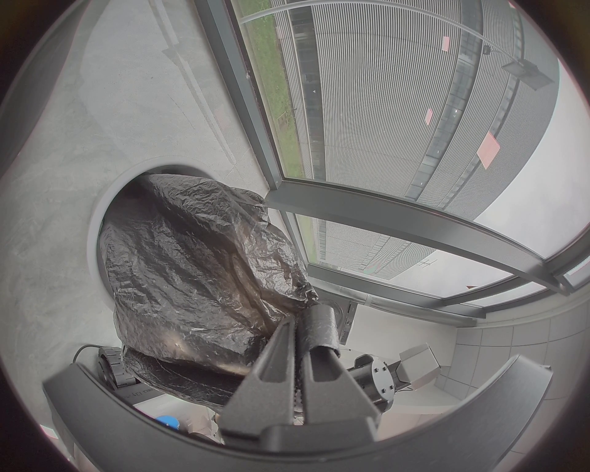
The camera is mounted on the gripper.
distance camera to the spot at <403, 216>: 0.619 m
depth to the spot at <388, 163>: 0.533 m
depth to the spot at <355, 121>: 0.443 m
estimated depth of the spot at <388, 293>: 1.810 m
nearer the camera, the spot at <362, 333> or the spot at <383, 210>: the spot at <383, 210>
depth at the spot at <436, 213>: 0.592 m
